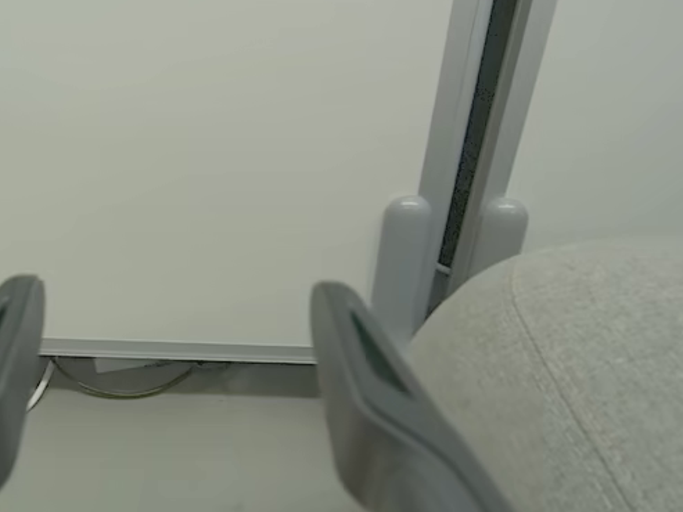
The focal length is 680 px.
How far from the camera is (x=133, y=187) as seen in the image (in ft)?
1.841

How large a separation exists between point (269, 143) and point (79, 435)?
0.339 metres

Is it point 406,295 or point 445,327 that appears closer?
point 445,327

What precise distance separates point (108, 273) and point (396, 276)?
0.264 metres

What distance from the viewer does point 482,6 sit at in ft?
1.787

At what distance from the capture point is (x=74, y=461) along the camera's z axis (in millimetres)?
595

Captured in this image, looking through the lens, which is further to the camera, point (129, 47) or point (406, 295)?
point (406, 295)

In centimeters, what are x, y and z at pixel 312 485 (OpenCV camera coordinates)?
(-2.8, 21.0, 62.4)

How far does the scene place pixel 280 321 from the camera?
2.135 feet

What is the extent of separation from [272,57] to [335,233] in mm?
167

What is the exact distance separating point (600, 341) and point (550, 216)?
15.76 inches

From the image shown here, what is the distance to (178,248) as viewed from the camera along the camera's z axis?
59.6cm

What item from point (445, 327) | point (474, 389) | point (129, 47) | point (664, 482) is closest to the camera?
point (664, 482)

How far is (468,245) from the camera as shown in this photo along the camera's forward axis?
64.2 centimetres

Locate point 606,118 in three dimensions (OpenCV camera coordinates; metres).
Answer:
(0.207, -0.111, 0.603)

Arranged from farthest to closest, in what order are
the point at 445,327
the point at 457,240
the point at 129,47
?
the point at 457,240 → the point at 129,47 → the point at 445,327

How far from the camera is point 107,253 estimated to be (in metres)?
0.587

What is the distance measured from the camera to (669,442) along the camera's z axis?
0.690ft

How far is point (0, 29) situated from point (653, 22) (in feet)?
1.628

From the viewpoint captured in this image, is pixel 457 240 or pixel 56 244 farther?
pixel 457 240

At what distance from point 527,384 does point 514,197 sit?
1.293 ft

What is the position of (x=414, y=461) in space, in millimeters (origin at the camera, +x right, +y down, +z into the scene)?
(8, 22, 77)

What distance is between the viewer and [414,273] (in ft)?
2.108
